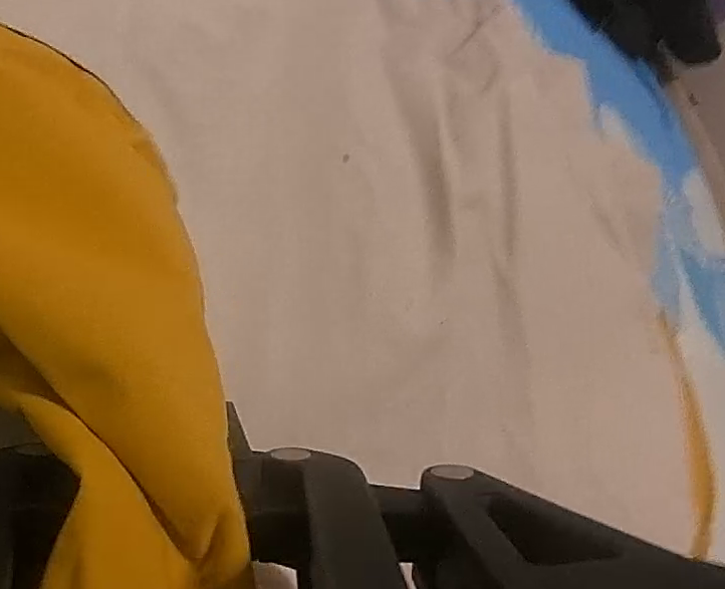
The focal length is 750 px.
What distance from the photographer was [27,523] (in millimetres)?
84

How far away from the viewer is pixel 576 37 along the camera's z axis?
0.909 metres

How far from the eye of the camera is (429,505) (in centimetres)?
9.9

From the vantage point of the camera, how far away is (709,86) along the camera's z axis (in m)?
1.580

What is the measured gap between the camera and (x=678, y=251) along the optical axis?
2.708 ft

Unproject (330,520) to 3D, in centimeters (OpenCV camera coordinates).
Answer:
(-0.3, 2.7, 8.9)

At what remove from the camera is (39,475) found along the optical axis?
95 millimetres

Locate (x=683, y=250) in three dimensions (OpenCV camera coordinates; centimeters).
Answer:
(39.4, -4.5, 85.0)

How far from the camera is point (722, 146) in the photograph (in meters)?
1.546

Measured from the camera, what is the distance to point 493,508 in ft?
0.318

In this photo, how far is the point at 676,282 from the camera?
2.507ft

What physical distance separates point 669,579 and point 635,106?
1021 millimetres

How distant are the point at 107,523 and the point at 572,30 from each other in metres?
0.941

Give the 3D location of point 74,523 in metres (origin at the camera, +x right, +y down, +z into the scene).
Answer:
(-0.037, 0.031, 0.091)
